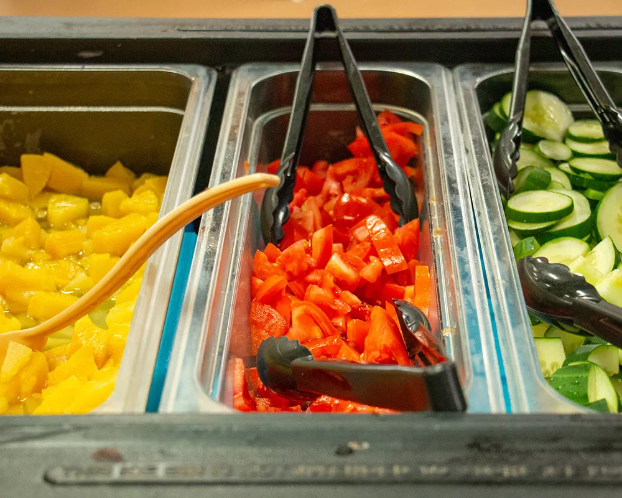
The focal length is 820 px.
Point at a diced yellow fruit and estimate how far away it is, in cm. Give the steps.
Position in the image: (49, 304)
Edge pixels: (28, 309), (76, 297)
Apparent size = √((76 - 28)² + (309 - 297)²) = 49 px
Physical size ≈ 3.3 cm
Distance from the camera = focal length · physical size / apparent size = 820 · 3.3 / 49 = 55.2 cm
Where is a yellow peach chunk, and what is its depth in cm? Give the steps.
Position in the image: (119, 234)
Edge pixels: (92, 249), (145, 220)
Apparent size = √((145 - 92)² + (249 - 220)²) = 60 px
Physical size ≈ 4.2 cm
Distance from the camera = focal length · physical size / apparent size = 820 · 4.2 / 60 = 57.4 cm
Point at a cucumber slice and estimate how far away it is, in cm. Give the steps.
Position in the image: (543, 114)
Edge pixels: (504, 96), (568, 127)
Apparent size = √((568 - 504)² + (127 - 96)²) = 71 px
Physical size ≈ 5.3 cm
Distance from the camera = focal length · physical size / apparent size = 820 · 5.3 / 71 = 61.2 cm
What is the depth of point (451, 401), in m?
0.40
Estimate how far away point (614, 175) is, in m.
0.58
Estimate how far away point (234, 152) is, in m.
0.56
